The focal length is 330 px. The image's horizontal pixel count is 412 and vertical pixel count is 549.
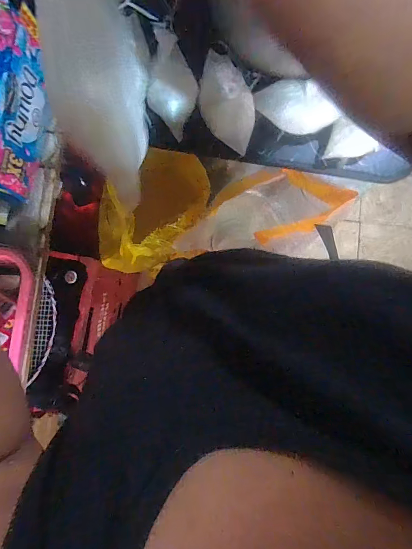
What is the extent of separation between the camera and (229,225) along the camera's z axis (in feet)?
3.276

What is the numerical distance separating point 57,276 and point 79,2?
2.001 feet

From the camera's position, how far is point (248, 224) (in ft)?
3.346

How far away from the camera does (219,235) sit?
1009 mm

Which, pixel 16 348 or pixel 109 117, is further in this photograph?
pixel 16 348

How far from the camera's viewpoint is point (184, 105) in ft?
1.642

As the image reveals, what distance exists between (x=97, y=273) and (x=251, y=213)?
1.703 feet

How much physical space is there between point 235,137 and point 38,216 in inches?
12.62

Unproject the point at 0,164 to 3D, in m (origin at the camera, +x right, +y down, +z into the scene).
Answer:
(-0.251, -0.134, 0.391)

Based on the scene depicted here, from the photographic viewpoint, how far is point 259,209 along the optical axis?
1.034 m

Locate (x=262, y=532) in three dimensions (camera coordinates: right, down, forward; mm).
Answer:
(23, 104, 140)

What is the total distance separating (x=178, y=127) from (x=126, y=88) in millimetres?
274

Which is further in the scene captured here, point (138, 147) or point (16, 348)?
point (16, 348)

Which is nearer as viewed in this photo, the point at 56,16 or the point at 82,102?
the point at 56,16

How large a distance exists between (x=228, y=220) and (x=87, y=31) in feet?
2.616

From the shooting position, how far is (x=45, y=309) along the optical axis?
600 millimetres

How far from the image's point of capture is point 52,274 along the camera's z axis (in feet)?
2.339

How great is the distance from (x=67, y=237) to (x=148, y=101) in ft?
1.349

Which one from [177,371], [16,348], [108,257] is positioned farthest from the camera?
[108,257]

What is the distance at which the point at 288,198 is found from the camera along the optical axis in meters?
0.888

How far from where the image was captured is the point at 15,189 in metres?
0.419

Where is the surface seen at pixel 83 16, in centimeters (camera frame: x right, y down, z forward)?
(-7.7, -16.3, 20.0)

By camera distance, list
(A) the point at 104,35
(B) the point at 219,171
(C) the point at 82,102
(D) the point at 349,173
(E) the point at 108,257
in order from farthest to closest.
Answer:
(B) the point at 219,171 > (E) the point at 108,257 > (D) the point at 349,173 > (C) the point at 82,102 > (A) the point at 104,35
